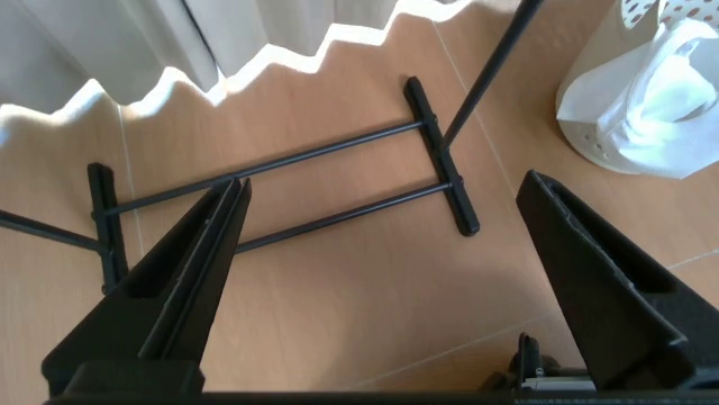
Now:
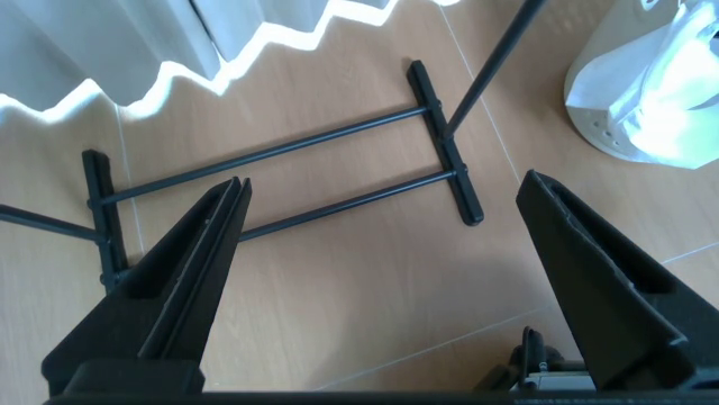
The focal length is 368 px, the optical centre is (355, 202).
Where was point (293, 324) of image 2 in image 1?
[292, 334]
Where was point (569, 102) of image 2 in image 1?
[559, 116]
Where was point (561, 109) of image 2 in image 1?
[553, 124]
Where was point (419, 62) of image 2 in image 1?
[415, 78]
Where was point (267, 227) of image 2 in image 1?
[268, 238]
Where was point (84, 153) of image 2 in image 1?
[89, 166]
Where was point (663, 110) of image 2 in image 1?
[648, 123]
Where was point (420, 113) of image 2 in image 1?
[417, 127]
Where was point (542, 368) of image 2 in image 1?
[538, 373]
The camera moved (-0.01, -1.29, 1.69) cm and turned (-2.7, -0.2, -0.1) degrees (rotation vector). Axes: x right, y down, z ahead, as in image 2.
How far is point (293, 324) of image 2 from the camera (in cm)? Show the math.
Match in image 1: (292, 334)
Lens distortion: small
Corrected for the turn = (292, 334) rotated by (2.7, 0.2, 0.1) degrees = (294, 315)
Parallax in y = 315 - 324 = -9 px, too small to triangulate
Depth by eye ≈ 75.2 cm
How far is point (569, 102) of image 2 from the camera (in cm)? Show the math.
Match in image 1: (559, 116)
Lens distortion: small
Corrected for the turn = (559, 116) rotated by (2.7, 0.2, 0.1) degrees = (563, 98)
Parallax in x = 563 - 569 = -6 px, too small to triangulate
Depth by eye ≈ 72.0 cm
